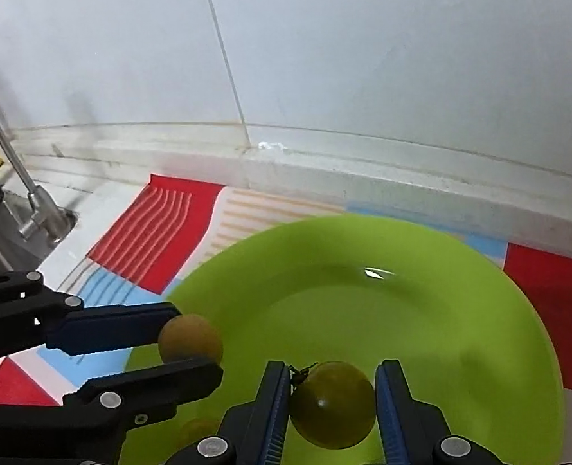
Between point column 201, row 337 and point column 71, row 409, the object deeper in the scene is point column 201, row 337.
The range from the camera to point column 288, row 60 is 0.222 metres.
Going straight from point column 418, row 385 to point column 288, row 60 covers 0.193 metres.
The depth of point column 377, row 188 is 0.237 metres.
